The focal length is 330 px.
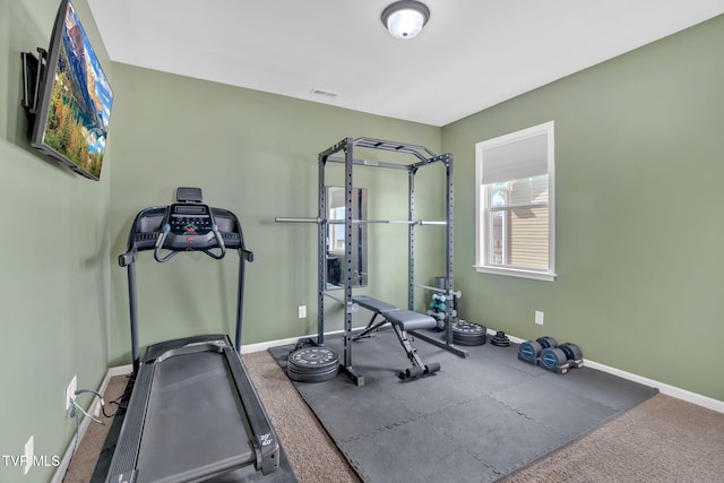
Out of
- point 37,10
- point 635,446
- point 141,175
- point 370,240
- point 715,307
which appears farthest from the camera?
point 370,240

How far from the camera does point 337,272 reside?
3.90 metres

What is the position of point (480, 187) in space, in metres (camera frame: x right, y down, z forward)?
(1.46, -0.67, 4.05)

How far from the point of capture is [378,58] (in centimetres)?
280

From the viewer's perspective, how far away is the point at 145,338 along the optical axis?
2.91 meters

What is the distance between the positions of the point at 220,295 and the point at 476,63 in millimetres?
3209

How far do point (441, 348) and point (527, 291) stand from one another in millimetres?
1118

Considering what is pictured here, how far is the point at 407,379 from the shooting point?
2.71 m

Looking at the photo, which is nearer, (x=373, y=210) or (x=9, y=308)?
(x=9, y=308)

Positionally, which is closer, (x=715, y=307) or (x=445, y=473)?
(x=445, y=473)

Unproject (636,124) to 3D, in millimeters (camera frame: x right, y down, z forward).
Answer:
(2233, -948, 2662)

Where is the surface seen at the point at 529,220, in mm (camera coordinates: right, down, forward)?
(1842, -236, 3586)

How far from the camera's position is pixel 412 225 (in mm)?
3797

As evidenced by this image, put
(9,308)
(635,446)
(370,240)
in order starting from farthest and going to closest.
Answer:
(370,240)
(635,446)
(9,308)

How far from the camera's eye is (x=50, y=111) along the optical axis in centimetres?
129

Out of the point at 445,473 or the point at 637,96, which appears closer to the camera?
the point at 445,473

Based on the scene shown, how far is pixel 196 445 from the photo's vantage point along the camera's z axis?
1.55 meters

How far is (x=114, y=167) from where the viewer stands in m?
2.82

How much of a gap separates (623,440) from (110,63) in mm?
4642

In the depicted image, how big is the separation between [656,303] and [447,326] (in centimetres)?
170

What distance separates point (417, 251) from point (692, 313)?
268cm

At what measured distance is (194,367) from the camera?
7.85 ft

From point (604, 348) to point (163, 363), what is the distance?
12.0ft
